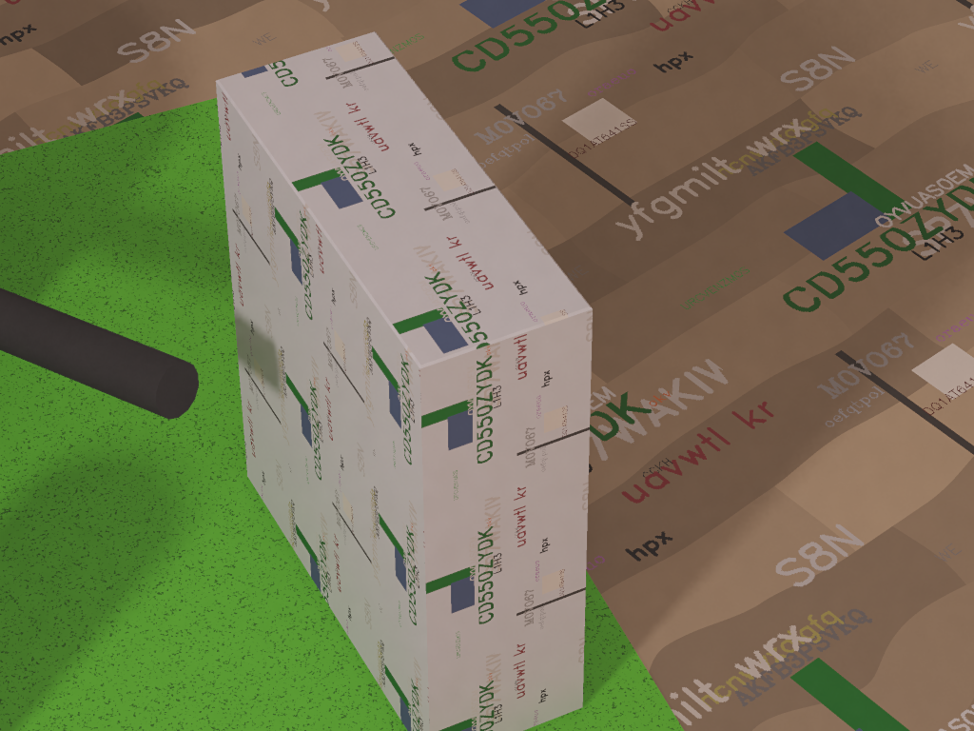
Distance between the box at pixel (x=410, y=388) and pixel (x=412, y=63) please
Best guess: 0.459m.

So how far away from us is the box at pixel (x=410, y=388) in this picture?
The box at pixel (x=410, y=388) sits about 1.049m away.

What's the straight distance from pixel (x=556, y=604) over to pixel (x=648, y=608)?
Approximately 0.094m.

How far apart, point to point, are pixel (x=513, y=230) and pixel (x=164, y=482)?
Best guess: 0.263m.

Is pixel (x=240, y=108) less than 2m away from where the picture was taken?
Yes.

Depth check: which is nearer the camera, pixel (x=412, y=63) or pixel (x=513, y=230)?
Closer: pixel (x=513, y=230)

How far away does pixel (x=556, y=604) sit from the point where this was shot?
Somewhere near 1.146m.

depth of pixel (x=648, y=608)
The camera is 1.232m from pixel (x=648, y=608).

